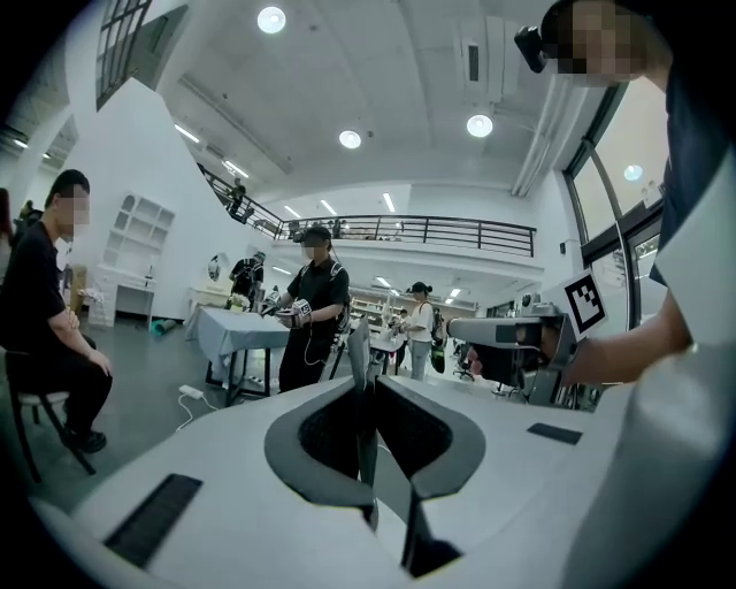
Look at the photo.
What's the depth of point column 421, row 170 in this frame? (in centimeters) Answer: The camera is 467.2 centimeters from point column 421, row 170.
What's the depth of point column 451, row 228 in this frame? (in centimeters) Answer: The camera is 434.9 centimeters from point column 451, row 228.
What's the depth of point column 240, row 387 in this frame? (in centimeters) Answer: The camera is 151.5 centimeters from point column 240, row 387.
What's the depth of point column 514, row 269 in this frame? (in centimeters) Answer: The camera is 334.2 centimeters from point column 514, row 269.
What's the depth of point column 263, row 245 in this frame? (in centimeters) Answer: The camera is 573.3 centimeters from point column 263, row 245.
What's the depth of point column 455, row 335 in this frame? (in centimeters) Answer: The camera is 19.3 centimeters from point column 455, row 335.
